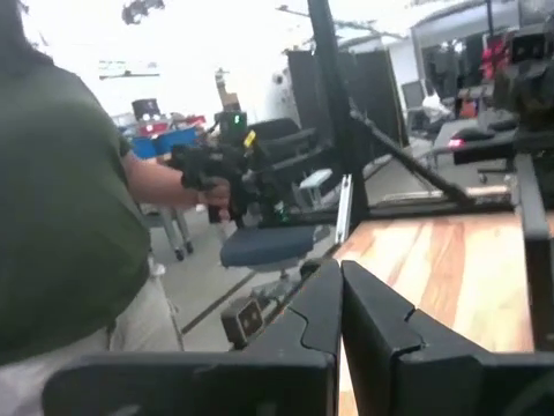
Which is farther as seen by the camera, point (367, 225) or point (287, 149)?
point (287, 149)

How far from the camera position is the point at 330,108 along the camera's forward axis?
757 millimetres

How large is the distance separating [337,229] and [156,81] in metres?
4.435

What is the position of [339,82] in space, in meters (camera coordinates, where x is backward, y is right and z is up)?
(-0.741, 0.126, 0.249)

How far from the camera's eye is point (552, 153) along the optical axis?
1.984 feet

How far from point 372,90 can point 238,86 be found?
1.607 metres

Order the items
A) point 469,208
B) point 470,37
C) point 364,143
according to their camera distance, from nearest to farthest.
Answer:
1. point 469,208
2. point 364,143
3. point 470,37

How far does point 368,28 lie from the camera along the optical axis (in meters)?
4.432

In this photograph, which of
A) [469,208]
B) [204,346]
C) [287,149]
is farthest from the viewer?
[204,346]

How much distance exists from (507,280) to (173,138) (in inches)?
140.89

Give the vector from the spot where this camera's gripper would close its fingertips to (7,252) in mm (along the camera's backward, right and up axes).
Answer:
(-407, -372, -39)

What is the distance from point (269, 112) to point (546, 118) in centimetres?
399.9

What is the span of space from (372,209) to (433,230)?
175 millimetres

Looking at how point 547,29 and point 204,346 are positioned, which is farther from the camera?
point 204,346

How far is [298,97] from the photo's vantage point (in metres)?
4.080

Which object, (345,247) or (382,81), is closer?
(345,247)

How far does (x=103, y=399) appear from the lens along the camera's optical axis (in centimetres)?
3.8

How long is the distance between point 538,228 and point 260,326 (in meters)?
0.368

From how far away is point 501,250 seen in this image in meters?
0.533

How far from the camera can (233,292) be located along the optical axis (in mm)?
2583

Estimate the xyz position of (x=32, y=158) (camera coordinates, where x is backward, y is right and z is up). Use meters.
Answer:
(-0.539, -0.336, 0.068)

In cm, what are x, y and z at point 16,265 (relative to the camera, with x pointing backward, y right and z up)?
(-52.0, -34.5, -7.6)

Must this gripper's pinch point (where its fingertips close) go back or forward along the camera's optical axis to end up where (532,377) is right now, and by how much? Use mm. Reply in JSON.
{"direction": "back", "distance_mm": 74}

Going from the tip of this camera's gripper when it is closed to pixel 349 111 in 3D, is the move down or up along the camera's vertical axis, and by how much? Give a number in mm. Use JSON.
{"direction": "up", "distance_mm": 214}

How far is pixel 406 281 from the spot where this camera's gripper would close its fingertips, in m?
0.460

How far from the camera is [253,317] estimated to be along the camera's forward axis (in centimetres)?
48.0

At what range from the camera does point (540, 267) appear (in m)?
0.191
